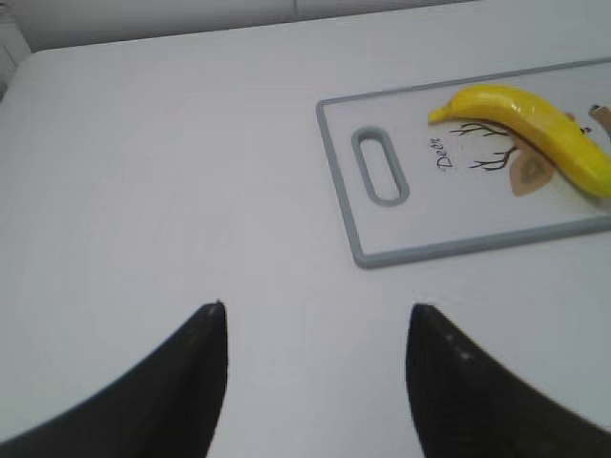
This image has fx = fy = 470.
Prompt: You're trying to reach the banana. Move left or right?
[A] right
[B] left
Response: [A] right

Prompt: Robot self-check: advance 60 cm in gripper direction; still short of the banana?
[A] Yes
[B] No
Response: [B] No

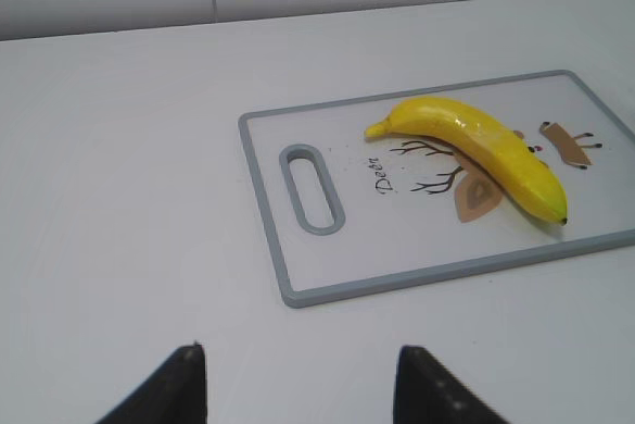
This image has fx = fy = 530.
Prompt: You're trying to reach the banana. Move left or right?
[A] right
[B] left
Response: [A] right

Prompt: Robot self-check: advance 80 cm in gripper direction; still short of the banana?
[A] No
[B] Yes
Response: [A] No

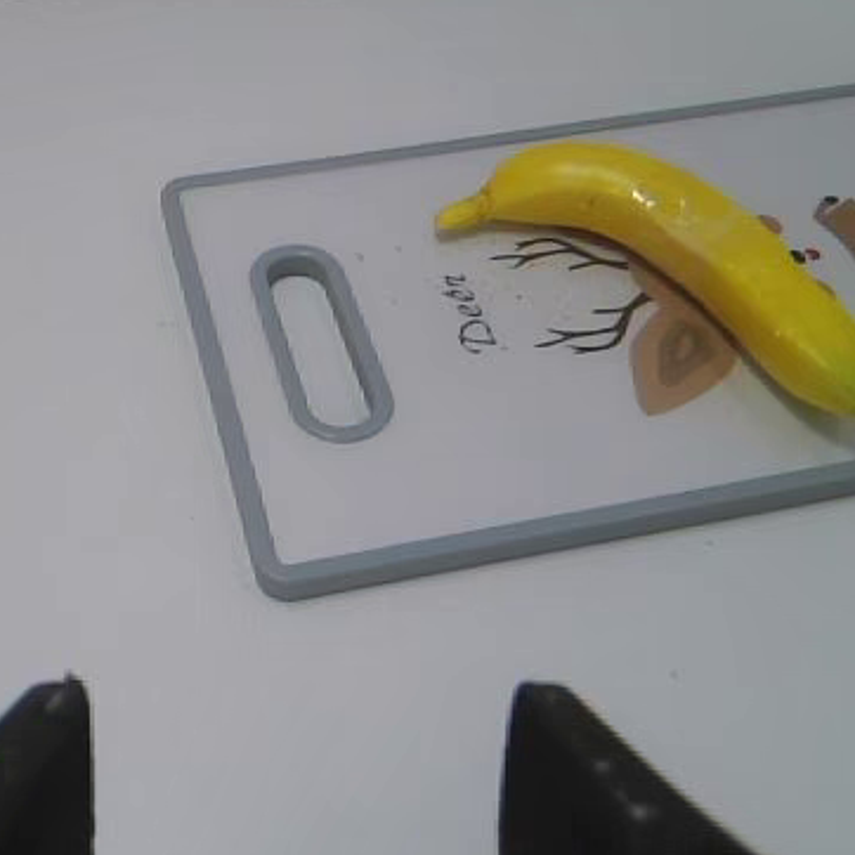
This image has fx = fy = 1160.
Prompt: You're trying to reach the banana. Move left or right?
[A] right
[B] left
Response: [A] right

Prompt: Robot self-check: advance 60 cm in gripper direction; still short of the banana?
[A] No
[B] Yes
Response: [A] No

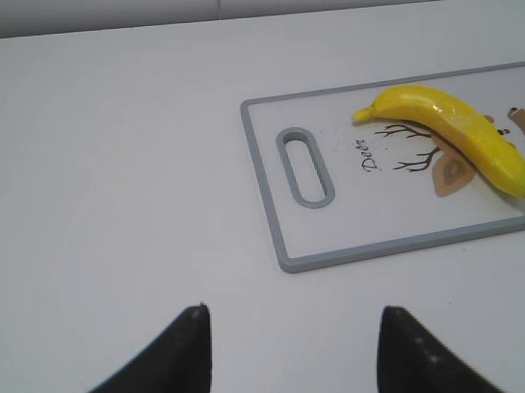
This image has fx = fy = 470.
Prompt: You're trying to reach the banana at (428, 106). Move left or right?
[A] right
[B] left
Response: [A] right

Prompt: Robot self-check: advance 30 cm in gripper direction; still short of the banana?
[A] No
[B] Yes
Response: [B] Yes

